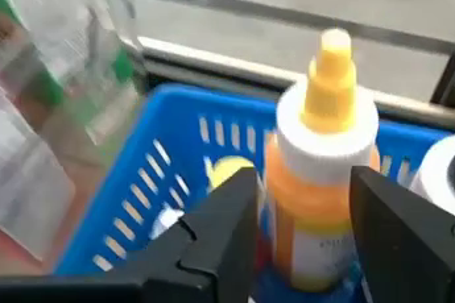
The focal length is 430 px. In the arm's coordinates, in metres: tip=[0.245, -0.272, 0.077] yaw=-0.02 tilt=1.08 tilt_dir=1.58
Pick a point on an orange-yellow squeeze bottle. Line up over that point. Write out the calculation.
Orange-yellow squeeze bottle: pixel (319, 144)
Going straight down, the gripper lands at: (313, 235)
Gap right in the image ≈ 0.002 m
Gap up in the image ≈ 0.009 m
Image right, in the arm's axes = (cos(yaw), sin(yaw)) = (cos(-0.02), sin(-0.02)) = (1.000, -0.020)
Image up, in the arm's axes = (-sin(yaw), cos(yaw)) = (0.020, 1.000)
Move = gap right * image right + gap up * image up = 0.002 * (1.000, -0.020) + 0.009 * (0.020, 1.000) = (0.002, 0.009) m
New position = tip + move = (0.245, -0.272) + (0.002, 0.009) = (0.247, -0.263) m
Distance to move = sqrt(0.002^2 + 0.009^2) = 0.009 m
Already lined up (within 0.02 m)? 0.009 < 0.02, so yes
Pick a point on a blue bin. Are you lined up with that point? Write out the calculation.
Blue bin: pixel (202, 125)
Going straight down, the gripper lands at: (313, 235)
Gap right in the image ≈ -0.045 m
Gap up in the image ≈ 0.067 m
Image right, in the arm's axes = (cos(yaw), sin(yaw)) = (cos(-0.02), sin(-0.02)) = (1.000, -0.020)
Image up, in the arm's axes = (-sin(yaw), cos(yaw)) = (0.020, 1.000)
Move = gap right * image right + gap up * image up = -0.045 * (1.000, -0.020) + 0.067 * (0.020, 1.000) = (-0.044, 0.068) m
New position = tip + move = (0.245, -0.272) + (-0.044, 0.068) = (0.201, -0.204) m
Distance to move = sqrt((-0.044)^2 + 0.068^2) = 0.081 m
Lined up (within 0.02 m)? 0.081 >= 0.02, so no
